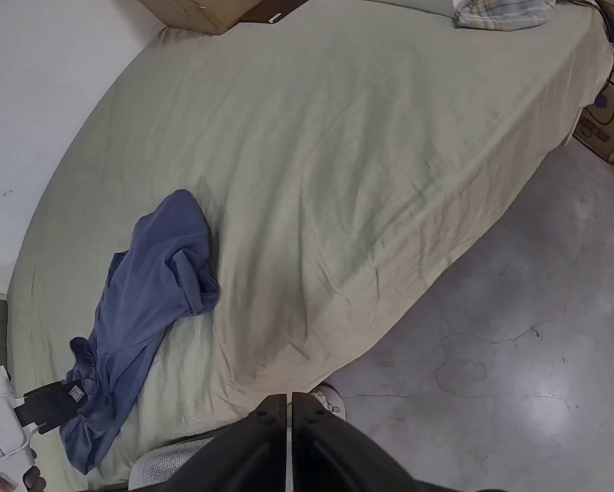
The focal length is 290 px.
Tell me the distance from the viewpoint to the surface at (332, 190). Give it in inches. Roughly 10.4 in.
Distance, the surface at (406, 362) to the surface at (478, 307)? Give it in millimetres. Somewhere around 206 mm.
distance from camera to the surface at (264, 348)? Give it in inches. Somewhere near 9.6 in.
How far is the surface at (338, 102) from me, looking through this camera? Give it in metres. It's roughly 0.301 m from the lens.
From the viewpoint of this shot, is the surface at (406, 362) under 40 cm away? Nope
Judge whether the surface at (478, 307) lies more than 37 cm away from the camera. Yep
